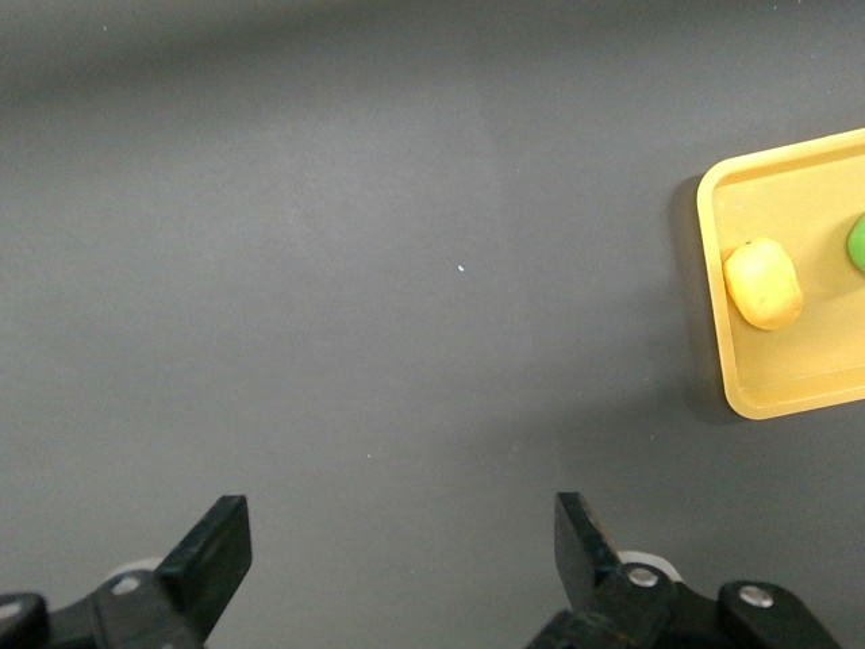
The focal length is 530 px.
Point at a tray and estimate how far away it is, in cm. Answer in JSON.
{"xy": [798, 195], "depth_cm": 52.3}
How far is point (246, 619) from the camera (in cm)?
60.0
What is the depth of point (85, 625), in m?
0.099
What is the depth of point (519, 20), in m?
0.510
